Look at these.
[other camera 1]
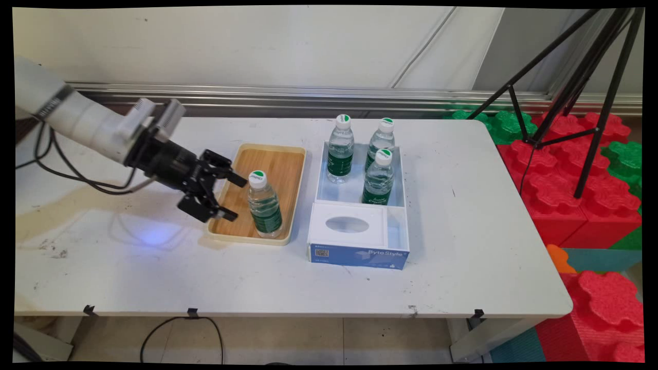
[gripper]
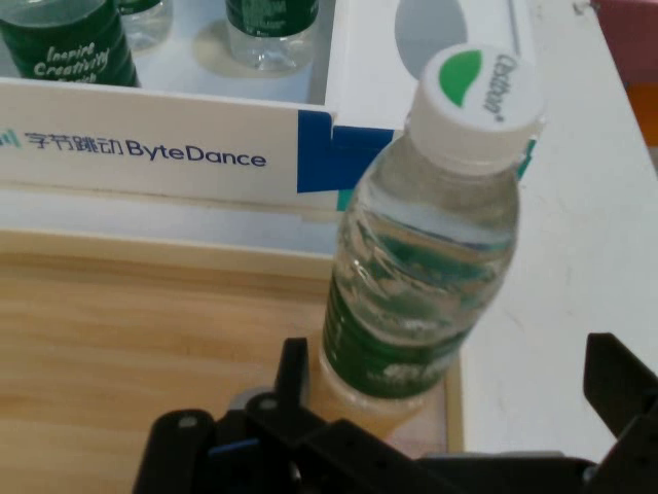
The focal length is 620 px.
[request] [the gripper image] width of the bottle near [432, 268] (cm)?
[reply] ~5.6 centimetres.
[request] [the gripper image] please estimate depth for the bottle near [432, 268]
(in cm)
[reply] ~19.1 centimetres.
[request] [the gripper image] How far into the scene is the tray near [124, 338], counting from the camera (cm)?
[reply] ~31.5 centimetres.
